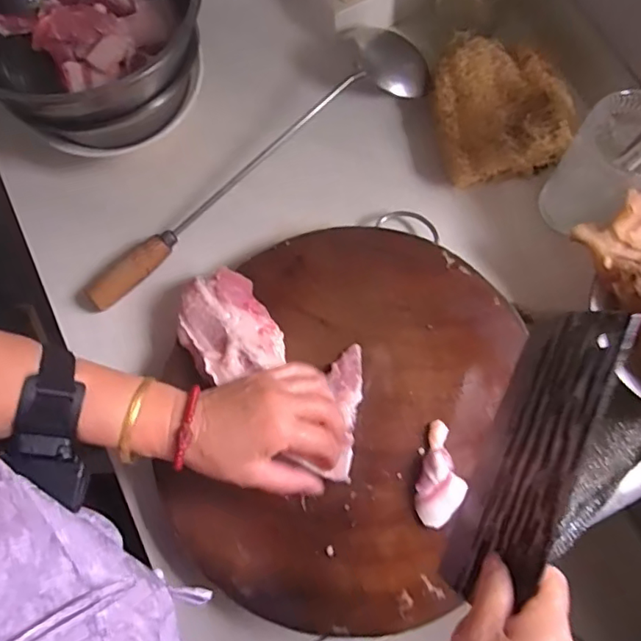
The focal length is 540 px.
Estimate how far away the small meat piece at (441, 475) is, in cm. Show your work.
Endpoints: (446, 425), (424, 526)
Physical span ≈ 8.3 cm
Span in pixels = √((446 - 424)² + (526 - 425)²) = 103 px
Distance = focal length · physical span / span in pixels = 540 · 8.3 / 103 = 43.5 cm
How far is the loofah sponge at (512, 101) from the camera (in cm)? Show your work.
Endpoints: (466, 32), (466, 187)
Physical span ≈ 15.3 cm
Span in pixels = 187 - 32 = 155 px
Distance = focal length · physical span / span in pixels = 540 · 15.3 / 155 = 53.3 cm
